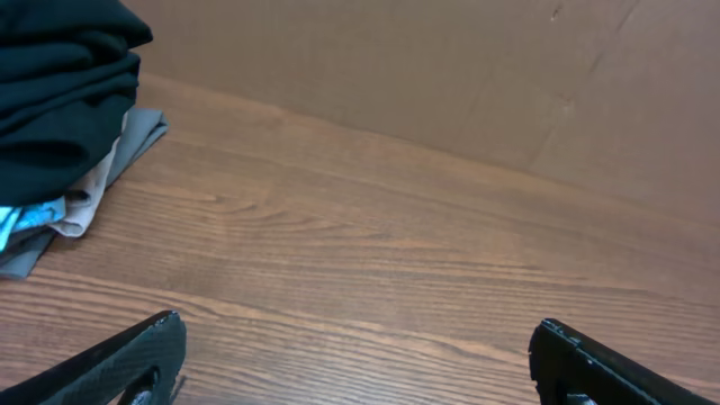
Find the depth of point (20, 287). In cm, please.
Maybe 24.2 cm.

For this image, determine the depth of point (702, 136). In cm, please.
Roughly 61.1 cm from the viewpoint.

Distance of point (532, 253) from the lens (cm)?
It's roughly 45.3 cm from the lens.

